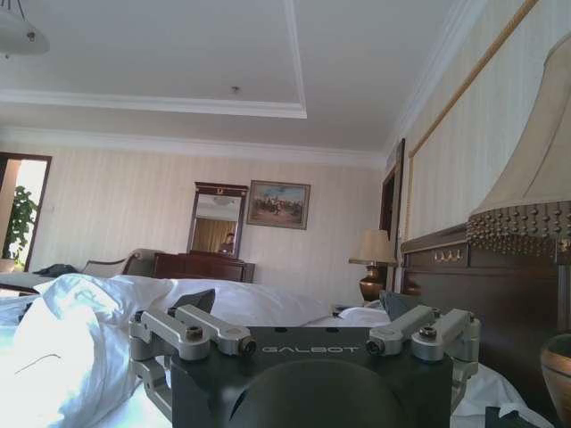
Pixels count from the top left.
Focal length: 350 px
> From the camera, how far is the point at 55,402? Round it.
0.8m.
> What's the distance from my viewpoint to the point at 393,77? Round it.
2.8m.
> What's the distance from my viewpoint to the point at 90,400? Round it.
0.8m.
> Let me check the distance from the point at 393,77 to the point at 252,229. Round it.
2.6m.
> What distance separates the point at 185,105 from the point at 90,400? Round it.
3.6m.
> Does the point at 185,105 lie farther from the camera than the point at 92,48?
Yes.
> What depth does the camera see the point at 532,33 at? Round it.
1.2m.
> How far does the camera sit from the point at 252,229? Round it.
4.6m.
